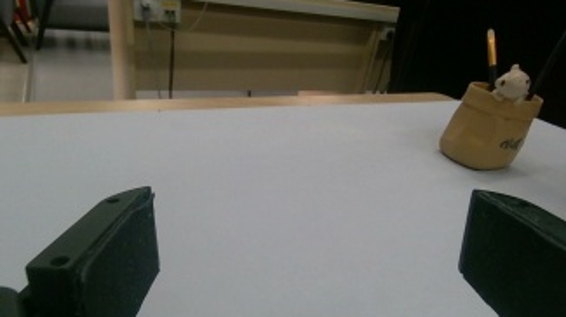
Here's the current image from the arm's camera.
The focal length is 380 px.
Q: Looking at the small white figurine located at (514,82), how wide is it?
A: About 3.0 centimetres
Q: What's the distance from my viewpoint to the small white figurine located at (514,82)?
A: About 34.7 centimetres
